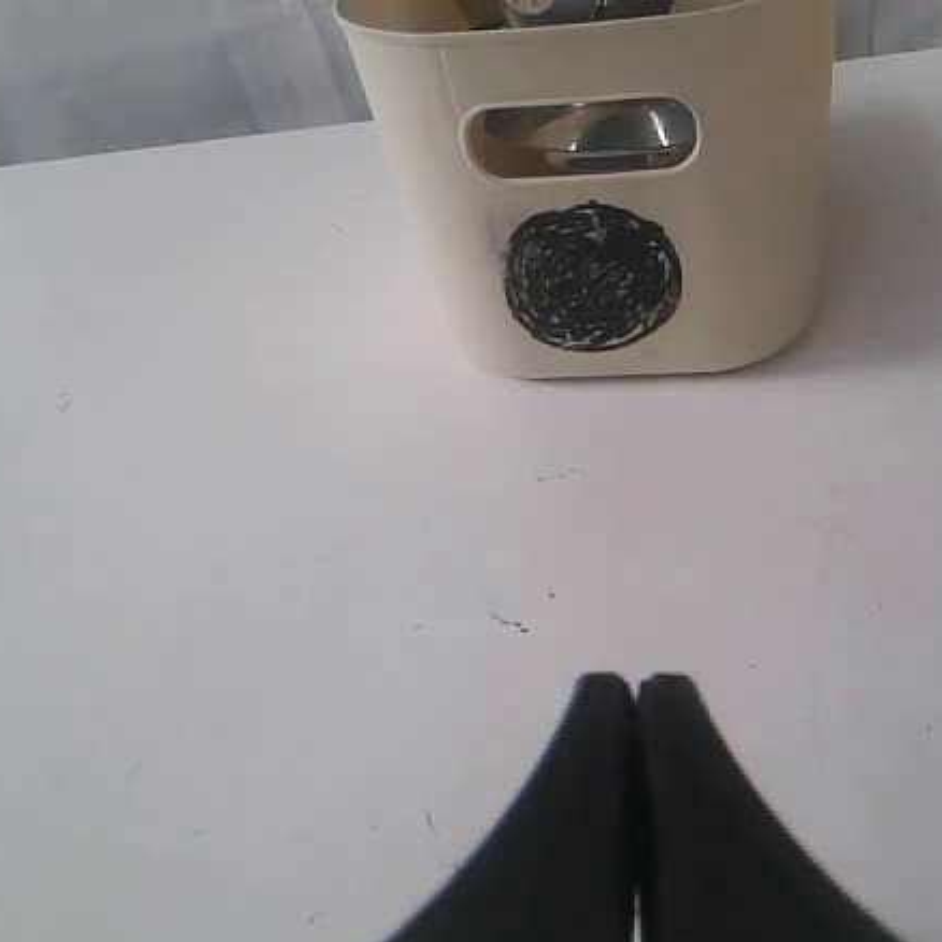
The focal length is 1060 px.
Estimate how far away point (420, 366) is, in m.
0.457
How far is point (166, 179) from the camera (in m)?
0.650
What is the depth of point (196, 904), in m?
0.267
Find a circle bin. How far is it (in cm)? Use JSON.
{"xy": [592, 192], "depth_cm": 36.6}
